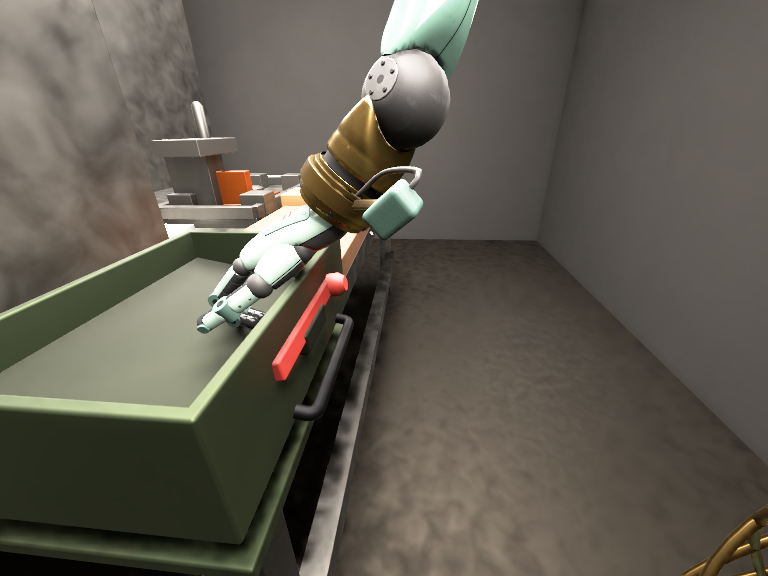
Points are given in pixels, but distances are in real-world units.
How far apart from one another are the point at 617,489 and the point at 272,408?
114.7cm

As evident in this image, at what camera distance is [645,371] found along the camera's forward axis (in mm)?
1358

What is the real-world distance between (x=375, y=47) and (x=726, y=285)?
2.53 metres

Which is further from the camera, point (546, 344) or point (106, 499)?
point (546, 344)

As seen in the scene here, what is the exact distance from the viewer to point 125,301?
28.6 cm

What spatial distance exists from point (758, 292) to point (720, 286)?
130 mm

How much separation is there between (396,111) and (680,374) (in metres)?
1.70

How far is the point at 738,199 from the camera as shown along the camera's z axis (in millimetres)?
1090

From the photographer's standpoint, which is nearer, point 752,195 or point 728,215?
point 752,195

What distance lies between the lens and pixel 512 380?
4.346 ft

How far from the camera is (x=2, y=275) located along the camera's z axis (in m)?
0.26

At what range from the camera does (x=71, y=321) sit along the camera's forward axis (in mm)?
244

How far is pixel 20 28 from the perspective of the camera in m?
0.26

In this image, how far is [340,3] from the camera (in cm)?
231.3

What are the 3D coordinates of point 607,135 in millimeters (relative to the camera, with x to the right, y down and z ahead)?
(1286, -878, 1860)

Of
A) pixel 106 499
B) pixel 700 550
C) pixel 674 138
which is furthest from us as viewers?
pixel 674 138

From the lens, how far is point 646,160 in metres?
1.54

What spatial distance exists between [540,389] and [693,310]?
662 millimetres

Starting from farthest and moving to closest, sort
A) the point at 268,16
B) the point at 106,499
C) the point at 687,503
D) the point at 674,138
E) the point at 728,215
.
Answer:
the point at 268,16 > the point at 674,138 > the point at 728,215 > the point at 687,503 > the point at 106,499

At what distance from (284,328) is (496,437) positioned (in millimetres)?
1086

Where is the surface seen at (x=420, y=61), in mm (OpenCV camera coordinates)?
(21, -128, 182)

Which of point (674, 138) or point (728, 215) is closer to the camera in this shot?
point (728, 215)

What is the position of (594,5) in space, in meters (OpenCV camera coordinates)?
(1.329, -1.784, 2.041)
